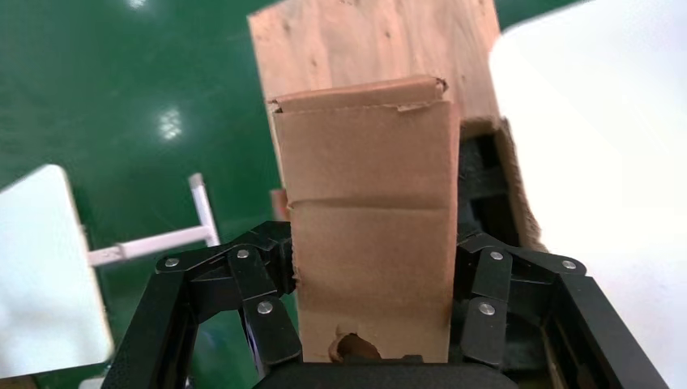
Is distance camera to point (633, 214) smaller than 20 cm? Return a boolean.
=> false
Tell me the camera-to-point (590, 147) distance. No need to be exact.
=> around 48 cm
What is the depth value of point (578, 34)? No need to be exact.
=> around 45 cm
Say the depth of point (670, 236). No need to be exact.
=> around 47 cm
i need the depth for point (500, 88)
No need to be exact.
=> around 50 cm
